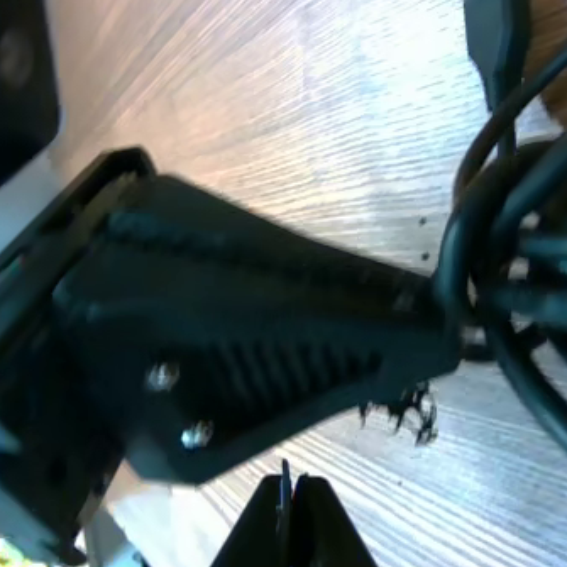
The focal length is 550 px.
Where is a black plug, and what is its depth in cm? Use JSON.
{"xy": [500, 63], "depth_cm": 16.1}
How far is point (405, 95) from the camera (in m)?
0.22
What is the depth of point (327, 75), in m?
0.25
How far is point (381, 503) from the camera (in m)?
0.27
